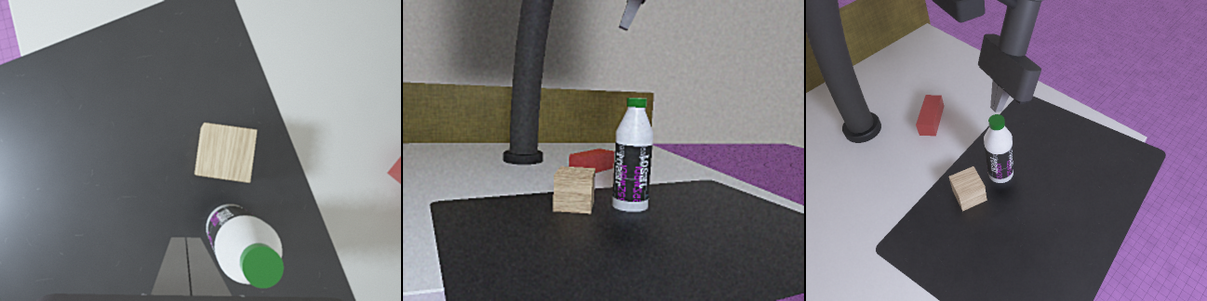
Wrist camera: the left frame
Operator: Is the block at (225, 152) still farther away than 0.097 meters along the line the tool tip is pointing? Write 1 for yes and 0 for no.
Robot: 1
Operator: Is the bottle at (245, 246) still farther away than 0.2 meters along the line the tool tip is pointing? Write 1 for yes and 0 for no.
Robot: 0
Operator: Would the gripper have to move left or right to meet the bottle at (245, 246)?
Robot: right
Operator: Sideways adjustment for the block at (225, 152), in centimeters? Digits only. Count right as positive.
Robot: +5.2
